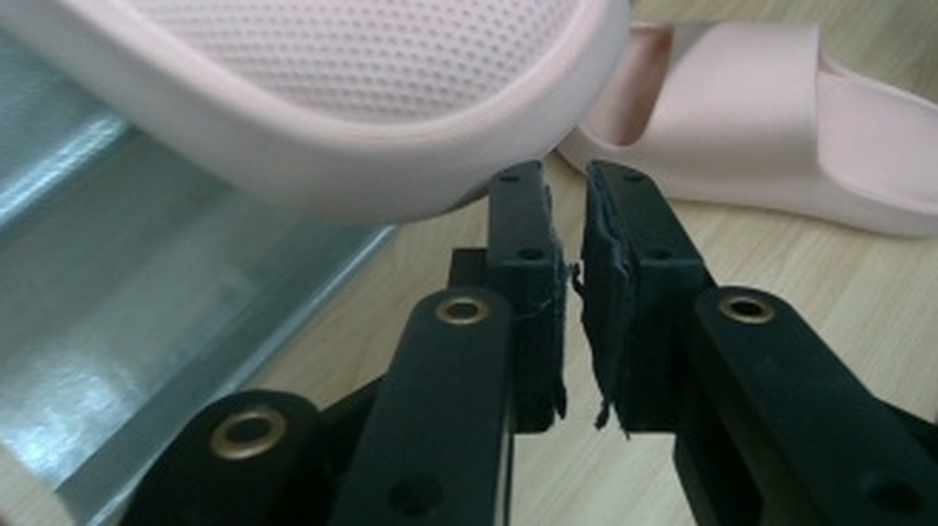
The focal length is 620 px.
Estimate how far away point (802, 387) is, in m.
0.064
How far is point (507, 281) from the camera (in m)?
0.088
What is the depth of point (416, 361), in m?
0.069
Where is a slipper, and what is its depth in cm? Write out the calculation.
Position in the image: (730, 112)
Endpoints: (765, 207), (795, 26)
Size in pixels = sqrt((795 - 765)^2 + (207 - 26)^2) = 183 px
Physical size ≈ 9.6 cm
Depth = focal length * physical size / size in pixels = 620 * 9.6 / 183 = 32.5 cm
